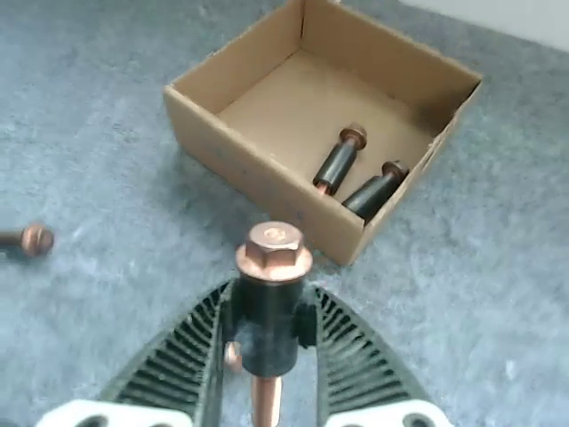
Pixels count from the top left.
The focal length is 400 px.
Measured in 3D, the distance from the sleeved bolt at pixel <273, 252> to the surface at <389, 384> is 43 mm.
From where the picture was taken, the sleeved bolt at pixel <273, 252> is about 107 mm away.
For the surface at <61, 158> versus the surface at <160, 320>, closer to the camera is the surface at <160, 320>.
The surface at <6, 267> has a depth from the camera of 245 mm.
